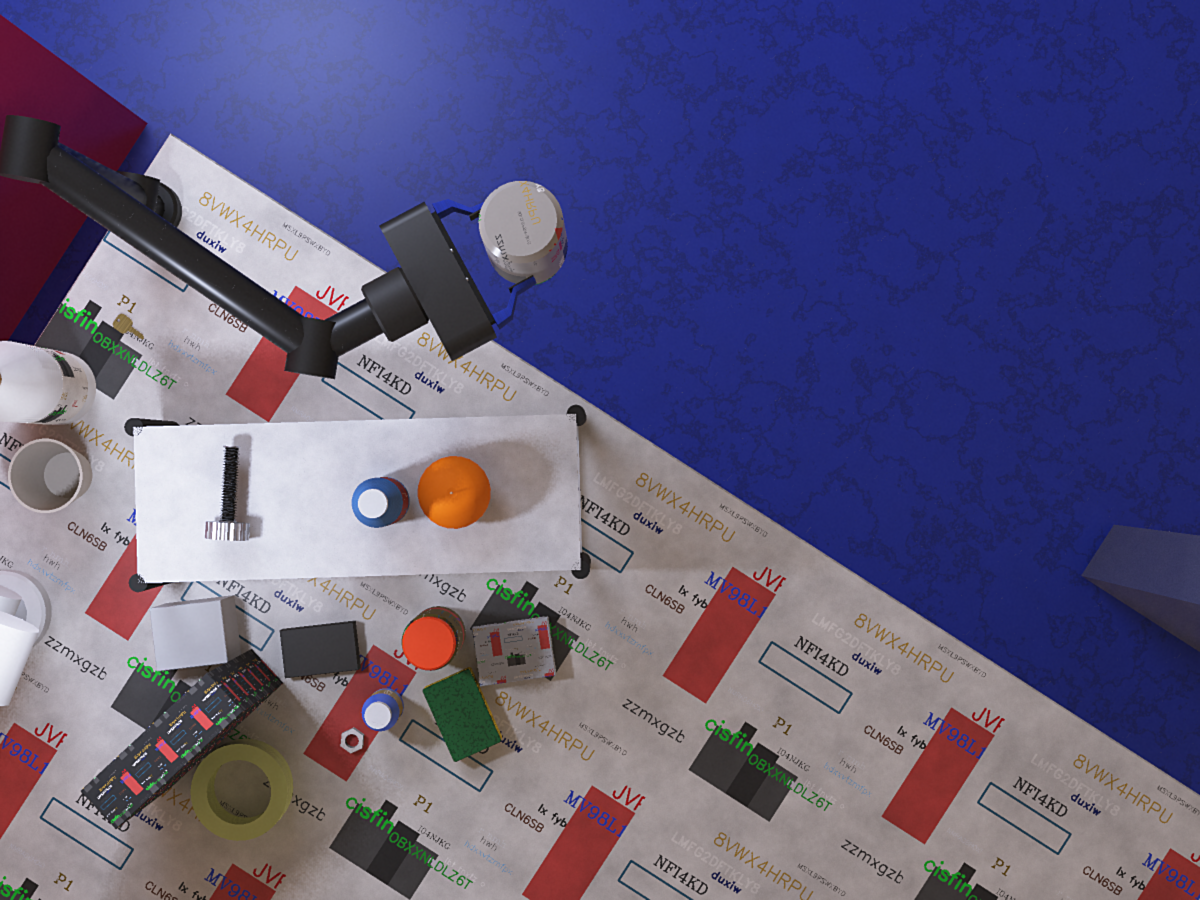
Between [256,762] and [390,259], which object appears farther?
[390,259]

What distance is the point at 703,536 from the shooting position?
99.28 inches

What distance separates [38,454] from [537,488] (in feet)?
2.016

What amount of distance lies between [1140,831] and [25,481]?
4.552 ft

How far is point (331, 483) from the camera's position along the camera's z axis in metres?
2.315

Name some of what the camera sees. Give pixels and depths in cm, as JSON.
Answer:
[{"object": "box", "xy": [181, 737], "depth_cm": 223.4}, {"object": "bottle", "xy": [382, 709], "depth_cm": 242.7}]

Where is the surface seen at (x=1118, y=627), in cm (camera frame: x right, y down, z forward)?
(83.3, 28.5, 337.8)

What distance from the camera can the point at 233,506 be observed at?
2286 millimetres

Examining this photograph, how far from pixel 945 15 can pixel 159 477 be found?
5.447ft

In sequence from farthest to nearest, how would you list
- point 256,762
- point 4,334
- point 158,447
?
point 4,334 > point 256,762 > point 158,447

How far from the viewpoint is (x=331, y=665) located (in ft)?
8.187

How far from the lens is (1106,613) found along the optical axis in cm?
337.9

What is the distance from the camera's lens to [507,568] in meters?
2.315

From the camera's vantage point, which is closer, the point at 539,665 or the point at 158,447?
the point at 158,447

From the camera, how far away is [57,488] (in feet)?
8.264

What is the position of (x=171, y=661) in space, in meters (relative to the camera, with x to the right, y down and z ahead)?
(-0.495, 0.244, 2.429)

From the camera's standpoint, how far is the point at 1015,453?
3.380m

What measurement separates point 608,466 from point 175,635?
0.545 metres
